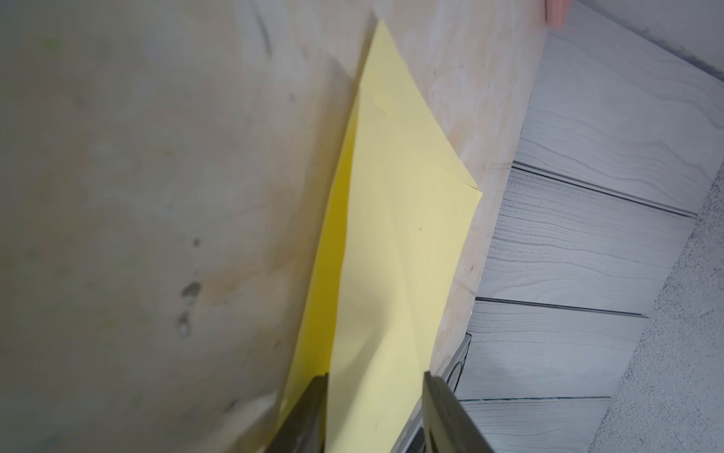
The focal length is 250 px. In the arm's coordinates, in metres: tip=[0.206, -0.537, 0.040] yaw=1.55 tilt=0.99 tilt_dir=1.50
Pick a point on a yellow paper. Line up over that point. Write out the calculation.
Yellow paper: pixel (403, 195)
Where the gripper would land: (338, 361)
Offset right in the picture ≈ 0.050 m
Offset up in the picture ≈ 0.050 m
Picture right, in the arm's axes = (cos(yaw), sin(yaw)) = (cos(1.55), sin(1.55)) = (0.021, 1.000)
Picture up, in the arm's axes = (-sin(yaw), cos(yaw)) = (-1.000, 0.021)
Move = offset right * picture right + offset up * picture up = 0.050 * (0.021, 1.000) + 0.050 * (-1.000, 0.021) = (-0.049, 0.051) m
New position = tip + move = (0.206, -0.537) + (-0.049, 0.051) = (0.157, -0.486) m
Distance to move = sqrt((-0.049)^2 + 0.051^2) = 0.071 m
Lined up before moving (within 0.02 m)? 0.071 >= 0.02, so no
